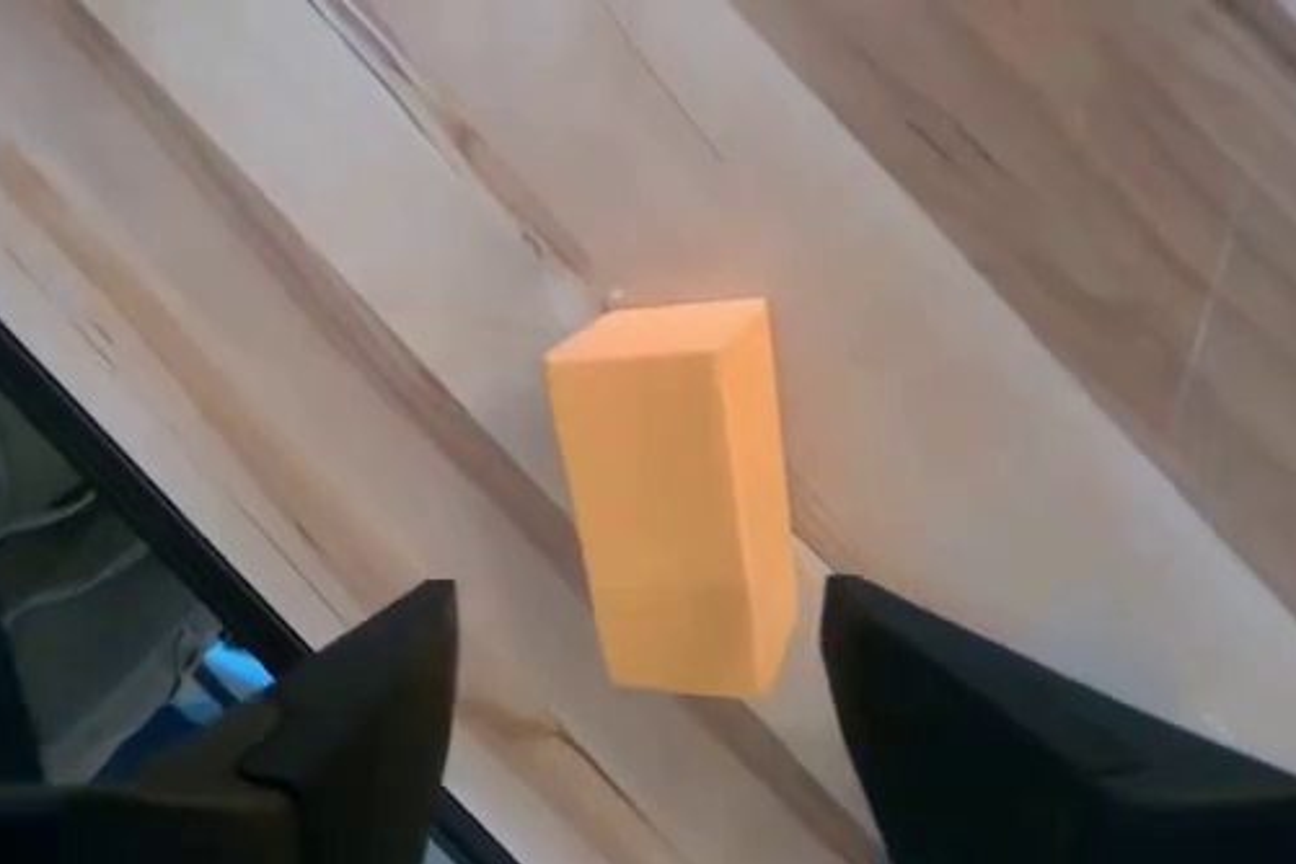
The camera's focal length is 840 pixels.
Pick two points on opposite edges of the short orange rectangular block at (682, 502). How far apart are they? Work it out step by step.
True size ≈ 3.8 cm
Opposite edges: (573, 514), (787, 492)
Apparent size = √((787 − 573)² + (514 − 492)²) = 215 px
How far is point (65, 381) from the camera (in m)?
0.226
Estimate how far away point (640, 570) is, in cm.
13.8
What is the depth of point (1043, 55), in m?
0.114
